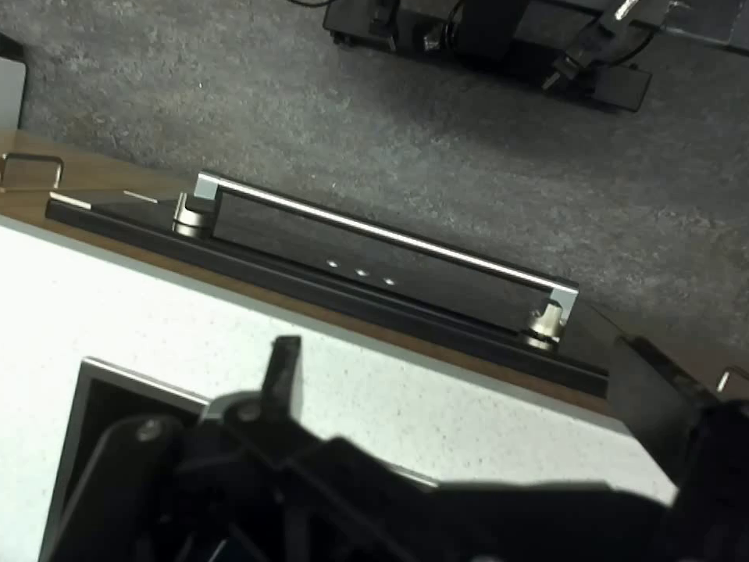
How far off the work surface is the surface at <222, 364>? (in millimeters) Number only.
0
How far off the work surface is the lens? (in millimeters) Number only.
349
